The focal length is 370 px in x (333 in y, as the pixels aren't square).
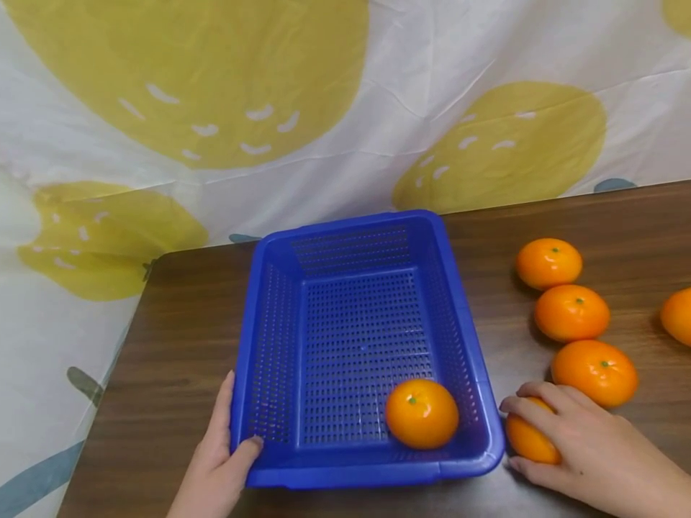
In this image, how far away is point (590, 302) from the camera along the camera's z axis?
0.425 meters

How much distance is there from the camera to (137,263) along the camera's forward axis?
674 mm

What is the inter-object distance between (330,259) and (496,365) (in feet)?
0.916

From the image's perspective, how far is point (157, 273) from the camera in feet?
2.286

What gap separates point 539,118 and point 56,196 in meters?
0.644

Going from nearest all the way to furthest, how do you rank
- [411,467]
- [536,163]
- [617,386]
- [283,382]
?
[411,467] < [617,386] < [283,382] < [536,163]

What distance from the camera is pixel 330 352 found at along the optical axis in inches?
20.51

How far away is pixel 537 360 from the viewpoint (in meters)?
0.463

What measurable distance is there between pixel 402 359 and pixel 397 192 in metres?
0.275

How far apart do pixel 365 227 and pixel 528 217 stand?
0.929ft

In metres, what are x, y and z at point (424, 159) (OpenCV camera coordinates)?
(0.106, -0.149, 0.500)

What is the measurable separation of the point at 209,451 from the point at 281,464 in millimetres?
77

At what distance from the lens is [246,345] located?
43.9 cm

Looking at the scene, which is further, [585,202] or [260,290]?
[585,202]

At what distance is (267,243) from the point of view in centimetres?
53.4

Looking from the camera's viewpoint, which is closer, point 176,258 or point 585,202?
point 585,202

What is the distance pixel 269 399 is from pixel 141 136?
0.377 meters

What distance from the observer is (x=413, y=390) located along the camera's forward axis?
0.391 m

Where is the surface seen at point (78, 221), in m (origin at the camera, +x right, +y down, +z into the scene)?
(-0.386, -0.060, 0.531)

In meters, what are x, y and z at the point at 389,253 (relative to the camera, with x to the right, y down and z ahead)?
(0.067, -0.009, 0.562)

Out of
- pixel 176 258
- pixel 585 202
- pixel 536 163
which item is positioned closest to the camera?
pixel 536 163

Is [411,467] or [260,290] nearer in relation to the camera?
[411,467]

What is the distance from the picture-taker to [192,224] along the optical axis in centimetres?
61.3
